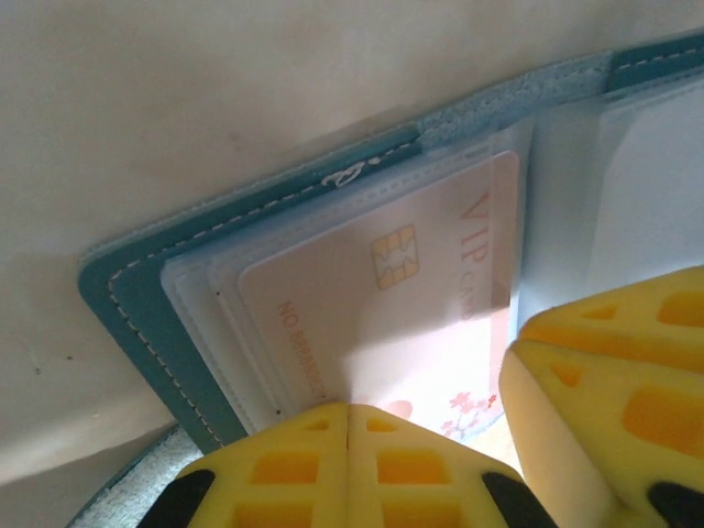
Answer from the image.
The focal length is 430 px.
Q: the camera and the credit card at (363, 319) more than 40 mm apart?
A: Yes.
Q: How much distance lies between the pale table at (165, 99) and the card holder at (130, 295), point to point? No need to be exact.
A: 28 mm.
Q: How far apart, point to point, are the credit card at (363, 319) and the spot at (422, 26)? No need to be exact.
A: 50 mm.
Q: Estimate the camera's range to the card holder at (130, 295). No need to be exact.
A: 63 mm.
